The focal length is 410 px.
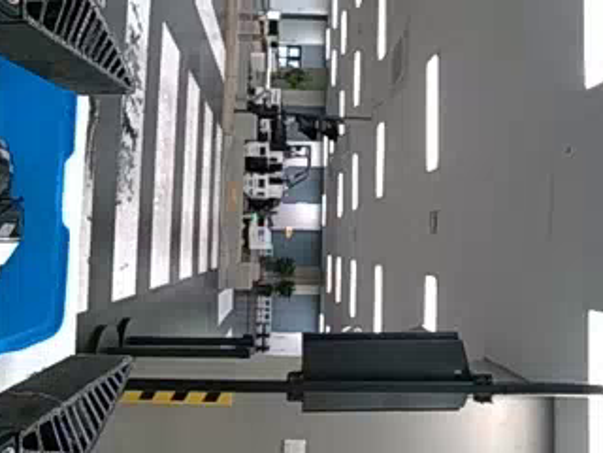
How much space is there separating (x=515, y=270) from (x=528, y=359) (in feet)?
1.899

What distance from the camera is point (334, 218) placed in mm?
10406

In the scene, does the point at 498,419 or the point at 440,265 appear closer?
the point at 498,419

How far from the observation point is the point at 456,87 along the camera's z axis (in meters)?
3.802

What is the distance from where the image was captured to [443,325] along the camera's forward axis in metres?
4.014

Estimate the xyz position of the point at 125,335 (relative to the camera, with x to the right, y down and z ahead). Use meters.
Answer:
(-1.144, 0.705, 2.612)

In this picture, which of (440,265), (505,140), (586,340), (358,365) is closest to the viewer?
(358,365)

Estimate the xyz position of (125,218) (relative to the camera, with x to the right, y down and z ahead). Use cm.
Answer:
(-115.0, -5.6, 262.6)

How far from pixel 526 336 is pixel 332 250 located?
7868 mm

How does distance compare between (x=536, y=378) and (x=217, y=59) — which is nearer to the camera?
(x=536, y=378)

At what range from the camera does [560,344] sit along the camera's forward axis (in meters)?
2.366

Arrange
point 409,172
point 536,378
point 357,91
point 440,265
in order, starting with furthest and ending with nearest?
point 357,91
point 409,172
point 440,265
point 536,378

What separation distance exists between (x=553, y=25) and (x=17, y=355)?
10.039ft

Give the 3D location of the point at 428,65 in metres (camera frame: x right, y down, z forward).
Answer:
(1.409, -1.790, 4.534)

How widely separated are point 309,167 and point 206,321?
6258 millimetres

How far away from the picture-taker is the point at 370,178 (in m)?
7.237

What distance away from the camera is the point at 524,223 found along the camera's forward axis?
2.738 meters

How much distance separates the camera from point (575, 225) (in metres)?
2.272

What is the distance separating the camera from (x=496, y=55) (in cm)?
311.8

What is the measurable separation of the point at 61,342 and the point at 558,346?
2.620 metres

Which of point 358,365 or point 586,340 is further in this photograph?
point 586,340

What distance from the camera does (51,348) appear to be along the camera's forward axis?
544mm

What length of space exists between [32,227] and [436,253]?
4152 mm
